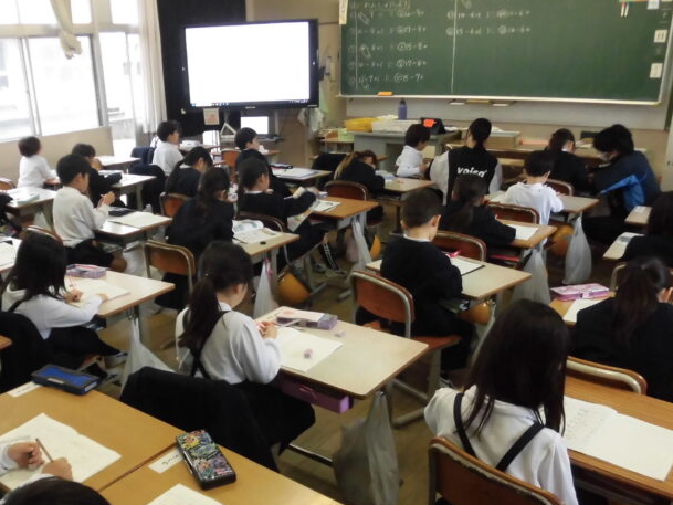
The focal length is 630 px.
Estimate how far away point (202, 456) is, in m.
1.633
